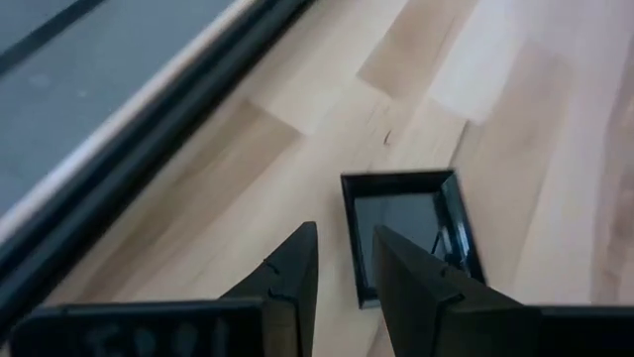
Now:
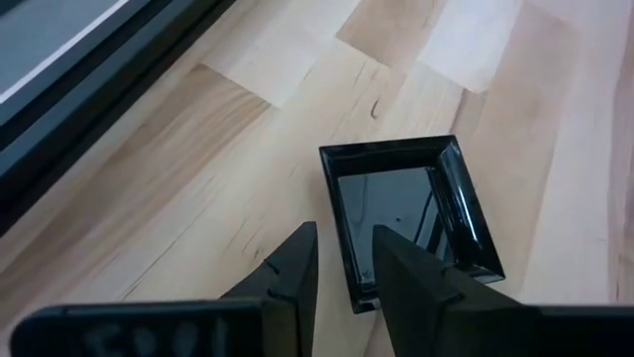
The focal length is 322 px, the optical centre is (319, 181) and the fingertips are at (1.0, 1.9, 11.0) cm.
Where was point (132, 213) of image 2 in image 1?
[192, 222]
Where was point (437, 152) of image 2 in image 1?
[439, 182]
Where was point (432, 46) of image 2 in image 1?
[439, 82]
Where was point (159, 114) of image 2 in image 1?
[212, 144]
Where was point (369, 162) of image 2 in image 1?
[382, 186]
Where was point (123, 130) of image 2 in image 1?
[185, 158]
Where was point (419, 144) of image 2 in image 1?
[424, 175]
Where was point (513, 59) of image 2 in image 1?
[512, 93]
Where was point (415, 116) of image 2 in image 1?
[422, 144]
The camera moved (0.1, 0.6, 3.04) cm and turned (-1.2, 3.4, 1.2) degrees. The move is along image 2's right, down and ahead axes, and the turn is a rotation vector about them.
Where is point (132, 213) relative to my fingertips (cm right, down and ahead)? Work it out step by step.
Match in image 1: (192, 222)
Lens distortion: small
Without the rotation = (192, 222) rotated by (1.2, -3.4, -1.2) degrees = (171, 219)
Shift in x = 171 - 132 = 39 px
Pixels from centre = 171 - 319 = -148 px
Depth = (focal length × move right - pixels from centre × move ahead) / shift = (322 × 0.1 - (-148) × 3.04) / 39 = (32.2 - (-449.92)) / 39 = 482.12 / 39 = 12.4 cm
Right of the camera = (x - centre x) × depth / focal length = (132 - 319) × 12.4 / 322 = -7.2 cm
Down from the camera = (y - centre y) × depth / focal length = (213 - 181) × 12.4 / 322 = 1.2 cm
From the fingertips = (right, down, depth) - fingertips = (-7.2, 1.2, 12.4) - (1.0, 1.9, 11.0) = (-8.2, -0.7, 1.4) cm
Between the fingers? no
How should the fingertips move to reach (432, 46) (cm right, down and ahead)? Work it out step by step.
Match in image 1: (439, 82)
Lens distortion: small
Without the rotation = (439, 82) rotated by (1.2, -3.4, -1.2) degrees = (416, 74)
Shift in y = 74 - 46 = 28 px
Pixels from centre = 74 - 181 = -107 px
Depth = (focal length × move down - pixels from centre × move ahead) / shift = (322 × 0.6 - (-107) × 3.04) / 28 = (193.2 - (-325.28)) / 28 = 518.48 / 28 = 18.5 cm
Right of the camera = (x - centre x) × depth / focal length = (432 - 319) × 18.5 / 322 = 6.5 cm
Down from the camera = (y - centre y) × depth / focal length = (46 - 181) × 18.5 / 322 = -7.8 cm
From the fingertips = (right, down, depth) - fingertips = (6.5, -7.8, 18.5) - (1.0, 1.9, 11.0) = (5.5, -9.7, 7.5) cm
Between the fingers? no
